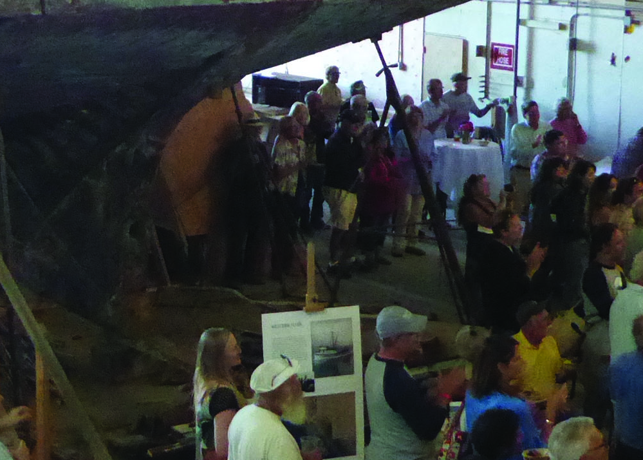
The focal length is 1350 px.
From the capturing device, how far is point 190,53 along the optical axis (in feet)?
32.3

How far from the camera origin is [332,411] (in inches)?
300

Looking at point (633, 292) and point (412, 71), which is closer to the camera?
point (633, 292)

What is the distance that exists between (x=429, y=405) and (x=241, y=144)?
268 inches

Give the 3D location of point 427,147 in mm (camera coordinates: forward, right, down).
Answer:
(14764, 1163, -906)

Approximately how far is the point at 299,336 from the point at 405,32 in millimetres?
11449

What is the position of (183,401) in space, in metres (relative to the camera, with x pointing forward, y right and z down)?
(10.00, -0.98, 1.23)

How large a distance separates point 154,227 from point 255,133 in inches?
51.5

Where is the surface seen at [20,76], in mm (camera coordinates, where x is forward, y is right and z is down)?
(10078, -2182, -1127)

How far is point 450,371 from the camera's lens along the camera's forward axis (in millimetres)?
8166

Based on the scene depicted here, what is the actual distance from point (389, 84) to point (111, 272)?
2833mm

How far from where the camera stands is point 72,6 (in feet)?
28.6

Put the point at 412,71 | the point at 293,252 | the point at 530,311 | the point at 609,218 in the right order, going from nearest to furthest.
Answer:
1. the point at 530,311
2. the point at 609,218
3. the point at 293,252
4. the point at 412,71

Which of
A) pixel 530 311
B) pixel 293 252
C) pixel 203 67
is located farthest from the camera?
pixel 293 252

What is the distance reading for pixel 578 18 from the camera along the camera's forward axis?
15877 mm

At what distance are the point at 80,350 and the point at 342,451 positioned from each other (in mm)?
3993

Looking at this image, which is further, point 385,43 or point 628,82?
point 385,43

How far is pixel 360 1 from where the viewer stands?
31.0ft

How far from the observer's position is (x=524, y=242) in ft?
35.6

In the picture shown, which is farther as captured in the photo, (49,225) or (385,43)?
(385,43)

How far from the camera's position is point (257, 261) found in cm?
1329

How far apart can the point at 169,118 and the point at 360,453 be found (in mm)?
4407

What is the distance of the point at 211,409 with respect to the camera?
6613 mm
